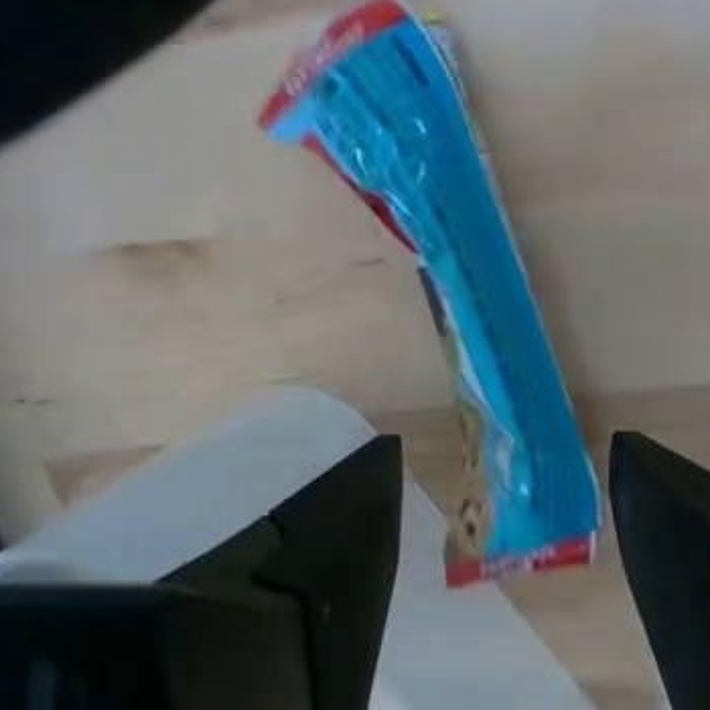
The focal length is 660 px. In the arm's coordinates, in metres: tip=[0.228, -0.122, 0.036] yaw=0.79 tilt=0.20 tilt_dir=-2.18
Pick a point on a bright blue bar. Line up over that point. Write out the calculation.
Bright blue bar: pixel (445, 313)
Where the gripper would land: (528, 391)
Gap right in the picture ~ -0.018 m
Gap up in the picture ~ 0.016 m
Picture right, in the arm's axes = (cos(yaw), sin(yaw)) = (cos(0.79), sin(0.79)) = (0.704, 0.710)
Picture up, in the arm's axes = (-sin(yaw), cos(yaw)) = (-0.710, 0.704)
Move = gap right * picture right + gap up * picture up = -0.018 * (0.704, 0.710) + 0.016 * (-0.710, 0.704) = (-0.024, -0.002) m
Target = tip + move = (0.228, -0.122) + (-0.024, -0.002) = (0.204, -0.124) m
Length of the move = sqrt((-0.024)**2 + (-0.002)**2) = 0.024 m
Lined up before the move (within 0.02 m)? 0.024 >= 0.02, so no
